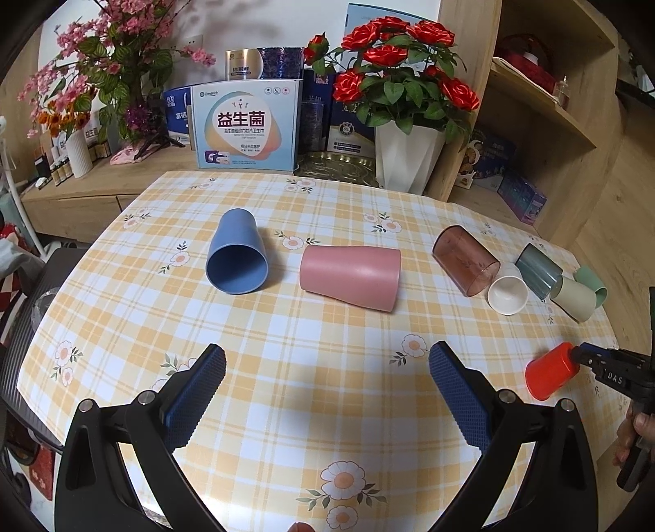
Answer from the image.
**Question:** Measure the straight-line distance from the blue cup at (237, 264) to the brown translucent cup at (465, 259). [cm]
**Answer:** 30.5

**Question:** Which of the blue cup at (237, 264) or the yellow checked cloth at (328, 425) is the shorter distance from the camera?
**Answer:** yellow checked cloth

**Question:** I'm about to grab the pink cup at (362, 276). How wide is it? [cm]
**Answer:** 6.2

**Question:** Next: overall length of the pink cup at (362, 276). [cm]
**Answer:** 10.4

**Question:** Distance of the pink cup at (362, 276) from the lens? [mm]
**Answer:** 255

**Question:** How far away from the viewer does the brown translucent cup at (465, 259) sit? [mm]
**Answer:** 311

